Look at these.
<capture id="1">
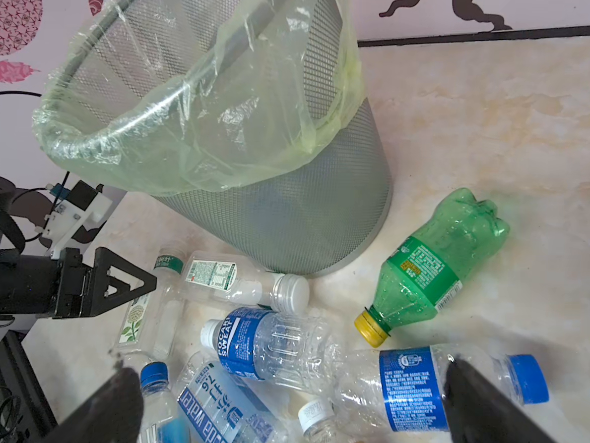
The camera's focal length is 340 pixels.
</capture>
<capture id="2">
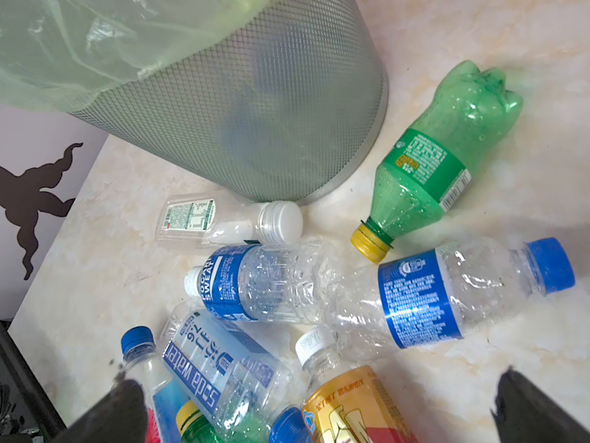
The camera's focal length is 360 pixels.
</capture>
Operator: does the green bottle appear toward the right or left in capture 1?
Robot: Right.
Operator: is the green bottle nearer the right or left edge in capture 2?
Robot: Right.
